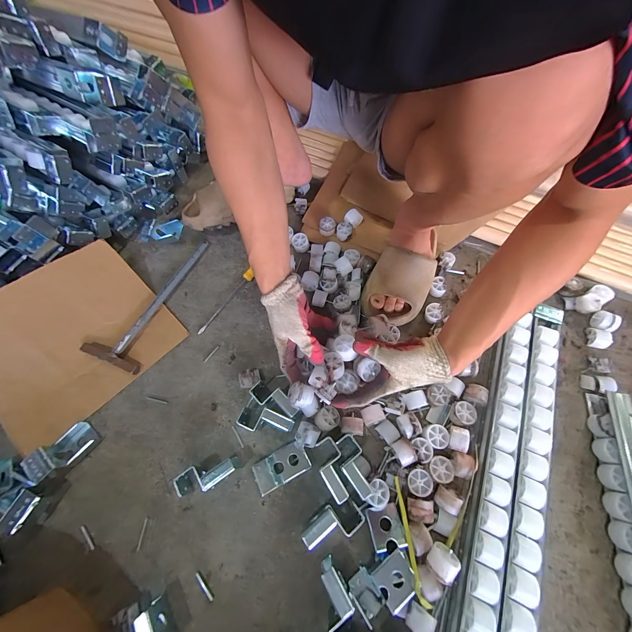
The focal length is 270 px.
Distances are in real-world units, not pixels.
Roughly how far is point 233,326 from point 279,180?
27.6 cm

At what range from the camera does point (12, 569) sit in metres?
0.374

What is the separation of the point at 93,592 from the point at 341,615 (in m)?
0.329

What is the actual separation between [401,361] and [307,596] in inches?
13.20

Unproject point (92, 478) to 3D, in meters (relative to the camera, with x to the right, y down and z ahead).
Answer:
(-0.346, 0.252, 0.423)

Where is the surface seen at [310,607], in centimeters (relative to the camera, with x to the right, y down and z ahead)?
(-0.7, 38.2, 35.8)

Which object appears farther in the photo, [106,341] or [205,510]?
[106,341]

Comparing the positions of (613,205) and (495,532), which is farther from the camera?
(495,532)

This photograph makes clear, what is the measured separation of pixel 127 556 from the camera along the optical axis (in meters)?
0.383

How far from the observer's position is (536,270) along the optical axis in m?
0.300

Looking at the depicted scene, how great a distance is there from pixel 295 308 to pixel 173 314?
0.952ft

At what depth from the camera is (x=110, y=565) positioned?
1.251 feet

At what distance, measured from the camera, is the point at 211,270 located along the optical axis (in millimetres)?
580

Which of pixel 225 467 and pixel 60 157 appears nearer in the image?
pixel 225 467

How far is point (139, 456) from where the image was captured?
43.7cm

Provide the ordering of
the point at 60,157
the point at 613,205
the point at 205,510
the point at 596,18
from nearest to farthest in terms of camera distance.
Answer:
the point at 596,18 < the point at 613,205 < the point at 205,510 < the point at 60,157

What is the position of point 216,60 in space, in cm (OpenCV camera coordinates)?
(-10.1, -25.8, 27.7)

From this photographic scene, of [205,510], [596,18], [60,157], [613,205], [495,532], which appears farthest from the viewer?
[60,157]

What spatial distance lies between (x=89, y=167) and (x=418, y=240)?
68.2cm

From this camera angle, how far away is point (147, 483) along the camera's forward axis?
0.421m

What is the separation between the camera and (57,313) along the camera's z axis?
47.8cm

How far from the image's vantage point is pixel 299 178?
614mm

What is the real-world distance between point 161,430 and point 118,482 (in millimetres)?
88
